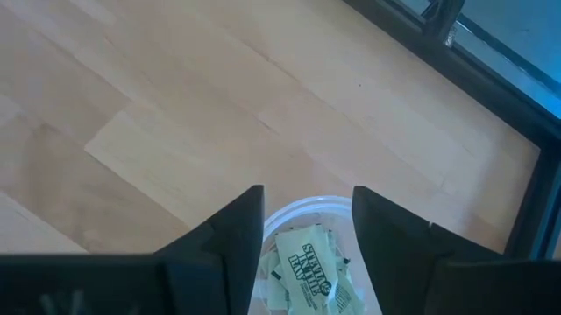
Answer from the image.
Hey, is the hand aimed at the packet at (307,256) to within about 3.5 cm? (yes/no) No
Determine if the end effector, advanced 10 cm along its pointing direction, would still be short of the packet at (307,256). (yes/no) No
